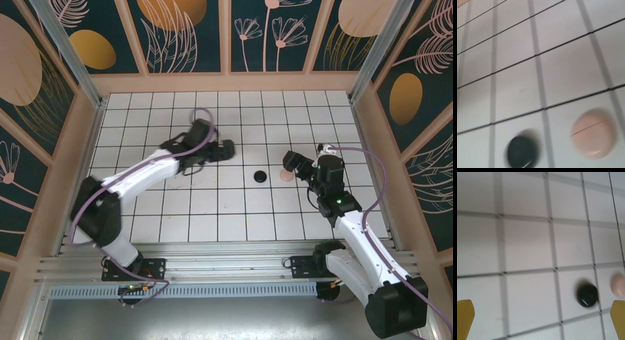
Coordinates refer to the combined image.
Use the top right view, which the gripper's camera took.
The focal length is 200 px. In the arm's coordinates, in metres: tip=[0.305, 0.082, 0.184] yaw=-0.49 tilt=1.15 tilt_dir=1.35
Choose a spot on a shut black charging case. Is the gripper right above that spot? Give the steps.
Shut black charging case: at (523, 153)
Where the gripper would land: (616, 166)
Error right in the picture ≈ -0.111 m
Error up in the picture ≈ 0.021 m
Picture right, in the arm's axes = (cos(yaw), sin(yaw)) = (cos(-0.49), sin(-0.49)) = (0.882, -0.471)
Picture up, in the arm's axes = (-sin(yaw), cos(yaw)) = (0.471, 0.882)
Move = error right * picture right + error up * picture up = -0.111 * (0.882, -0.471) + 0.021 * (0.471, 0.882) = (-0.088, 0.071) m
Target = tip + move = (0.305, 0.082) + (-0.088, 0.071) = (0.217, 0.153) m
Length of the move = sqrt((-0.088)^2 + 0.071^2) = 0.113 m
Lined up (within 0.02 m)? 0.113 >= 0.02, so no
